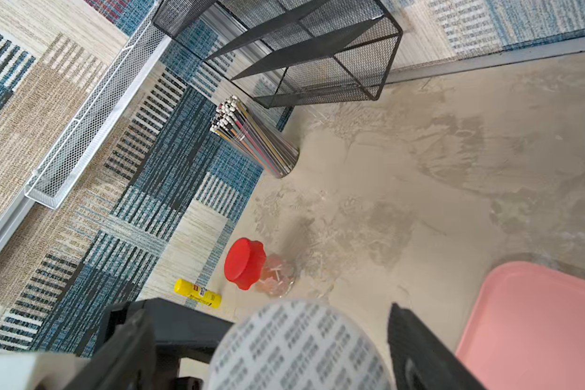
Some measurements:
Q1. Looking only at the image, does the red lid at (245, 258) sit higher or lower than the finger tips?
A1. The red lid at (245, 258) is higher in the image.

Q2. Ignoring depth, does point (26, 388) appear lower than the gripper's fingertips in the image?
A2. Yes.

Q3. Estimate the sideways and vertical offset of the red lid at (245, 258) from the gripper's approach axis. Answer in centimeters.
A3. The gripper should go 4.5 cm to the left and 26.3 cm down.

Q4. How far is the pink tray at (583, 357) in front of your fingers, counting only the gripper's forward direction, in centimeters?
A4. Roughly 9.8 cm.

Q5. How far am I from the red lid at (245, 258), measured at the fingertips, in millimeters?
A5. 402 mm.

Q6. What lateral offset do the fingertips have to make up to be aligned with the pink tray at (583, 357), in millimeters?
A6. That's 248 mm to the right.

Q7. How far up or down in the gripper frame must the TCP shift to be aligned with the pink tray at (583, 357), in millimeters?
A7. You'd move 163 mm down.

